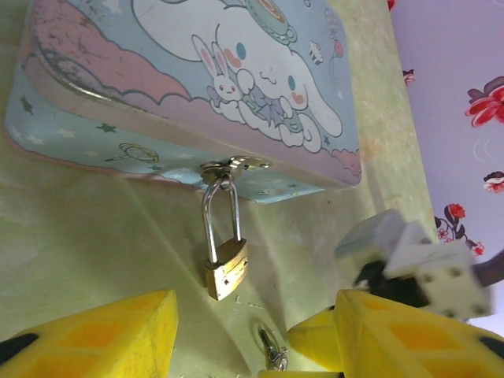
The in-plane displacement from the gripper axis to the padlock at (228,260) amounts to 0.015 meters to the left and 0.046 meters down.
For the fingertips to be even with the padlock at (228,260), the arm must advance 0.062 meters.
